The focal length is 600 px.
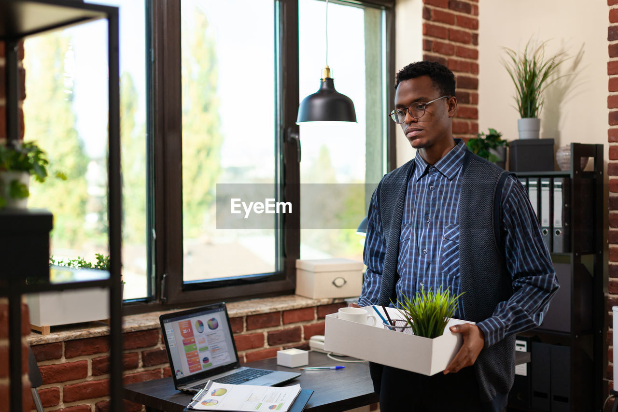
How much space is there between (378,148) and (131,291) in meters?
1.55

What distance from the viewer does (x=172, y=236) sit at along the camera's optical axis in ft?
8.46

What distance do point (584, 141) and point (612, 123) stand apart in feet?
0.59

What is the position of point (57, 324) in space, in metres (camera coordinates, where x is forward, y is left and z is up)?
(2.13, 0.89, -0.42)

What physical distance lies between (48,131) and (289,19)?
4.27ft

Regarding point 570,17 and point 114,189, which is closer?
point 114,189

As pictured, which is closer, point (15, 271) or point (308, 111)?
point (15, 271)

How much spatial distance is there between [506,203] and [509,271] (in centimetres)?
19

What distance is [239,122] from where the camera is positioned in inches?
110

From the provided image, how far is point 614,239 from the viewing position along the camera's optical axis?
9.52 ft

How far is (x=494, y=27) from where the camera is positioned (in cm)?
342

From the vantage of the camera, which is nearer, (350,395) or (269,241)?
(350,395)

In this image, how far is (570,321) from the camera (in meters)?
2.81

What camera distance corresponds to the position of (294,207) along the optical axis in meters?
2.97

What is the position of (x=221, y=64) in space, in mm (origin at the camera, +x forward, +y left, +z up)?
(2732, 400, 646)

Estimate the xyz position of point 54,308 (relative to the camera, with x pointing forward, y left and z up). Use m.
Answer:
(2.12, 0.90, -0.36)

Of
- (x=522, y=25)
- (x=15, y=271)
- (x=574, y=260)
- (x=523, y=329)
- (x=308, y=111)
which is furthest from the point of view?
(x=522, y=25)

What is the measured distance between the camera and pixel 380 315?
166 centimetres

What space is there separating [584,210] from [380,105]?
3.86 feet

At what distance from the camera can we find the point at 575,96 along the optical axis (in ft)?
10.2

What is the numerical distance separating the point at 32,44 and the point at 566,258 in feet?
8.28

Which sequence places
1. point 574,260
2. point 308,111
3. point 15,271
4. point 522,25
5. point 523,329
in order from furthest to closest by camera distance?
point 522,25
point 574,260
point 308,111
point 523,329
point 15,271

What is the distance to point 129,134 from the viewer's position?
98.4 inches
